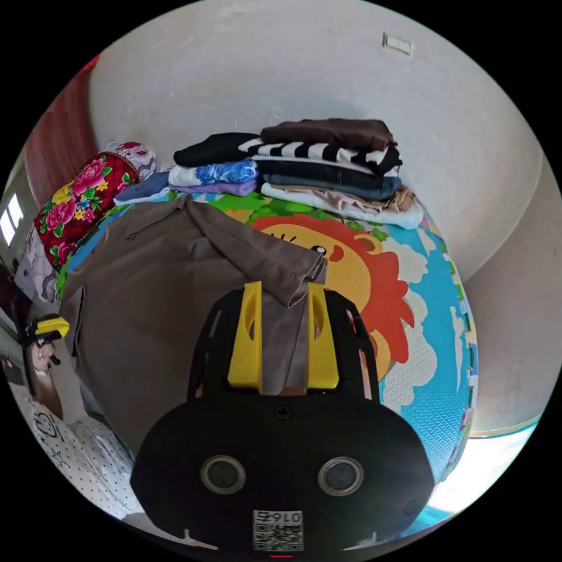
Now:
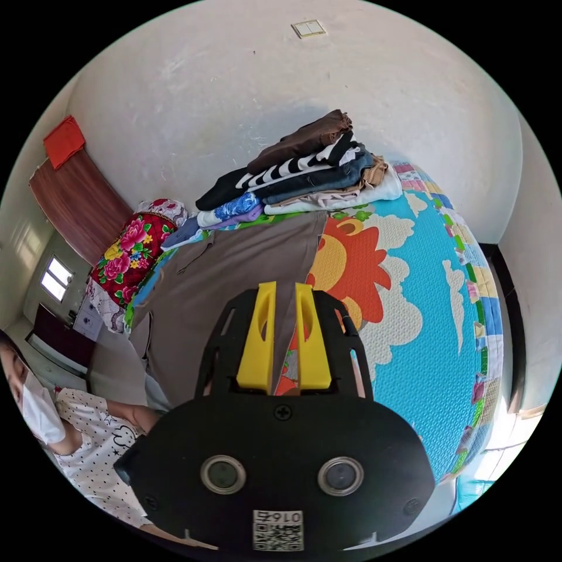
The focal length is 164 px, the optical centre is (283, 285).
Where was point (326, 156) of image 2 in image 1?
[378, 161]
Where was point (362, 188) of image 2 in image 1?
[386, 207]
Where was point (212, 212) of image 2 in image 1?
[193, 170]
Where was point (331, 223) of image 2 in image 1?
[345, 231]
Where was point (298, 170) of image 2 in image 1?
[334, 159]
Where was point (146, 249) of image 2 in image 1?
[96, 198]
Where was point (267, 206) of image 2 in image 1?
[266, 185]
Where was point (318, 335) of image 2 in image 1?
moved
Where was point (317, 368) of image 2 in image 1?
moved
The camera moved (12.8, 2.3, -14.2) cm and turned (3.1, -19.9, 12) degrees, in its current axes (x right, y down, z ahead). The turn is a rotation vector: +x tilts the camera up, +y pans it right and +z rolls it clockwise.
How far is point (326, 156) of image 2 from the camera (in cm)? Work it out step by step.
In image 1: (378, 161)
Lens distortion: too large to triangulate
Depth by eye: about 36.0 cm
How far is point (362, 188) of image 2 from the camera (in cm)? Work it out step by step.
In image 1: (386, 207)
Lens distortion: too large to triangulate
Depth by eye: about 45.3 cm
